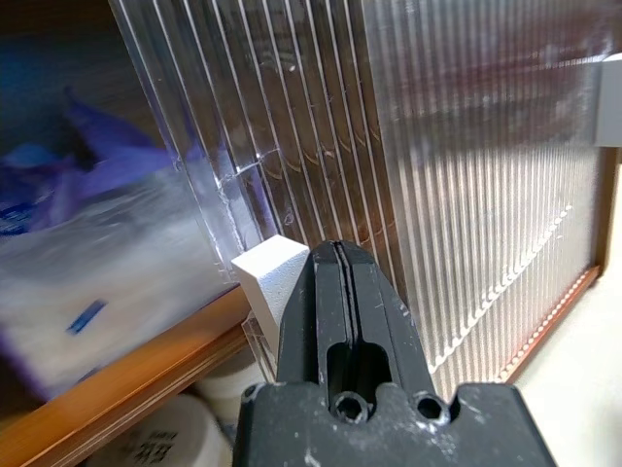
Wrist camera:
### what is distance between the surface at (345,303) and the surface at (363,346)
I need it in centimeters. Digits only.
1.1

### is the surface at (345,303) nearer to camera compared to the surface at (304,443)
Return a boolean.
False

### depth of the surface at (363,346)
I need it in centimeters. Digits only.
7.2

### Next, the distance between the surface at (247,287) and the surface at (291,306). I need it in centimeters. Digits only.
3.5

